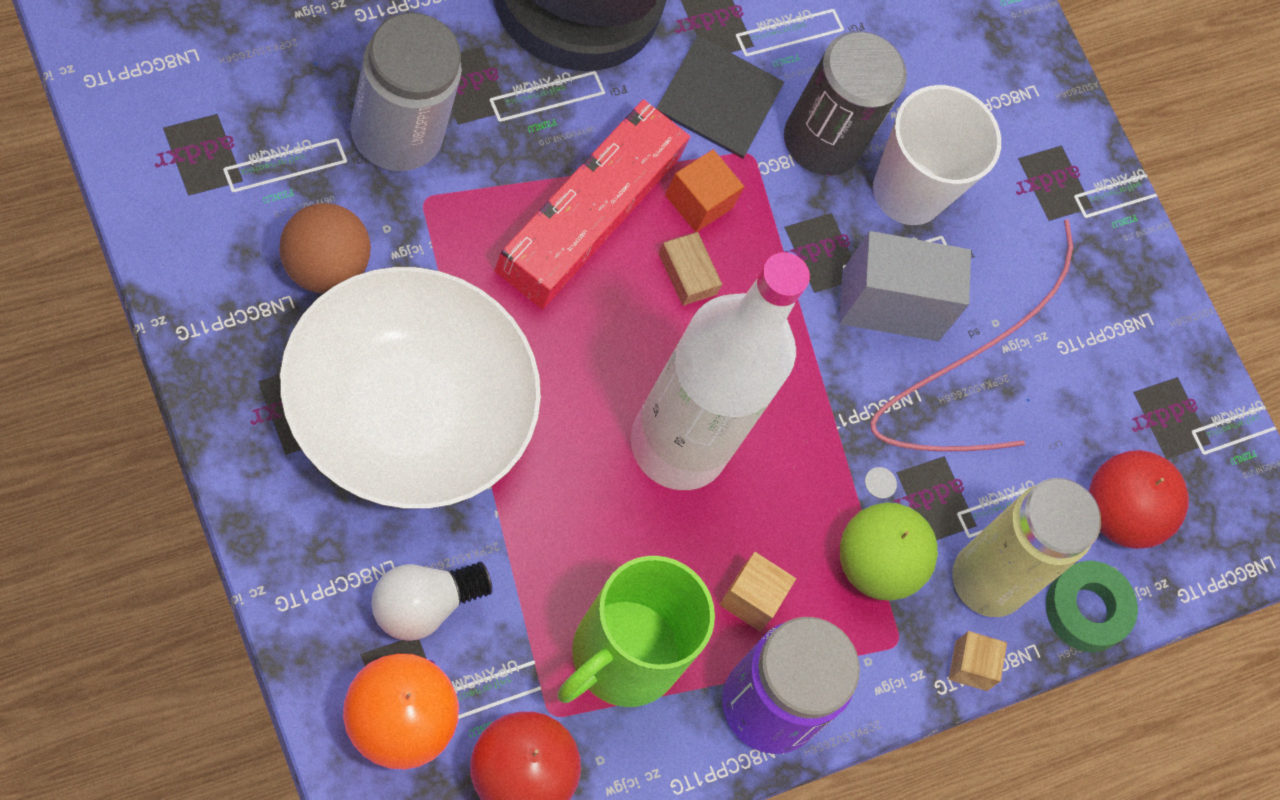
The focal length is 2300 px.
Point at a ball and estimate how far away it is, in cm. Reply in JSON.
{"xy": [324, 246], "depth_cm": 165.6}
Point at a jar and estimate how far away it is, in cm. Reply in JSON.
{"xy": [1026, 547], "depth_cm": 160.5}
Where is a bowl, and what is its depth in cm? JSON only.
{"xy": [410, 387], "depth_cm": 169.4}
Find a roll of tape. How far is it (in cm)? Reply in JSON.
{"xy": [1111, 596], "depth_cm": 173.8}
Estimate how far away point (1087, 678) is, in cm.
276.2
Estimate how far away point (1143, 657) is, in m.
2.788
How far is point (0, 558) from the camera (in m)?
2.541
